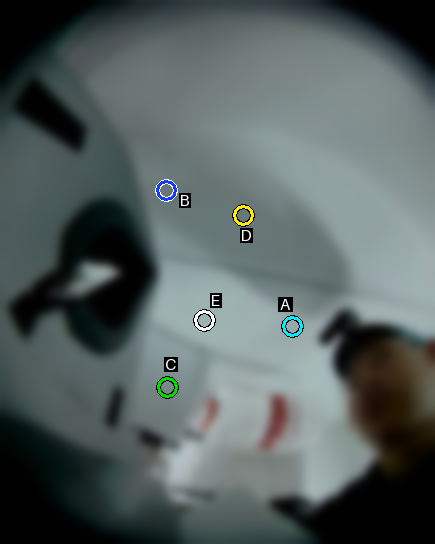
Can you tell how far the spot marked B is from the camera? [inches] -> Roughly 10.3 in.
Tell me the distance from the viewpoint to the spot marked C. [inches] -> Roughly 10.9 in.
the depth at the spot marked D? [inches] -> Roughly 9.7 in.
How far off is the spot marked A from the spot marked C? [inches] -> Roughly 15.3 in.
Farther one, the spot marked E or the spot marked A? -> The spot marked E.
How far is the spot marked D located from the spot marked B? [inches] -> Roughly 7.6 in.
